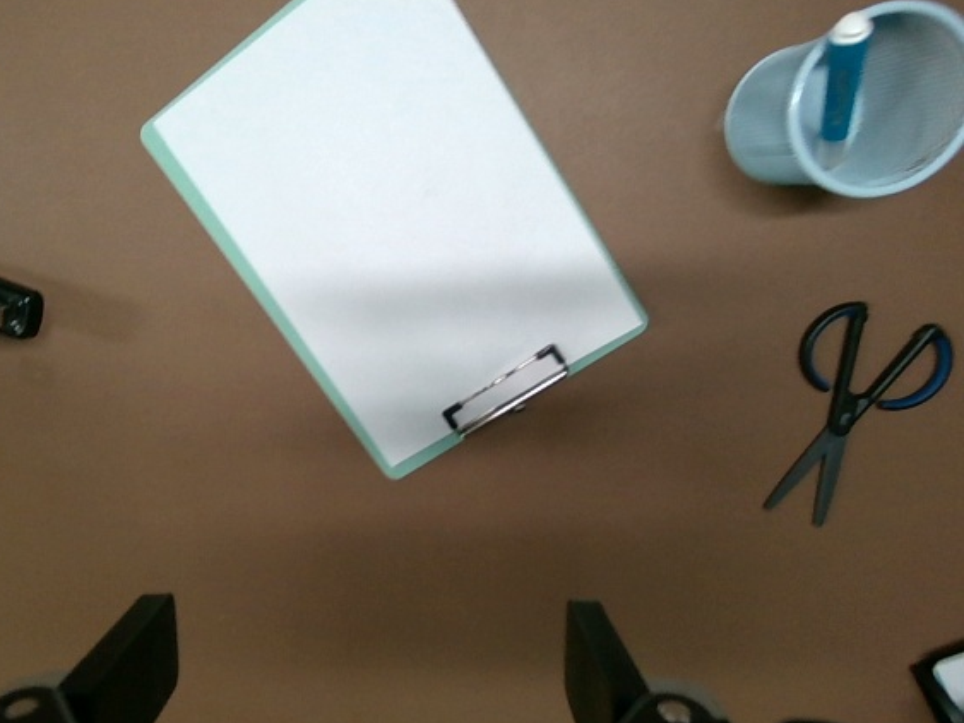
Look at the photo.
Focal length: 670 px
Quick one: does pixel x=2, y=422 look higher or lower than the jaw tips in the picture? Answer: higher
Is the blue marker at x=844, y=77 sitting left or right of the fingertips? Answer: right
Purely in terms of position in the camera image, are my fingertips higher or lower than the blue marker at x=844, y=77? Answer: lower
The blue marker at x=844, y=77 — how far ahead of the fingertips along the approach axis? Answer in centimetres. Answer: 18.0 cm
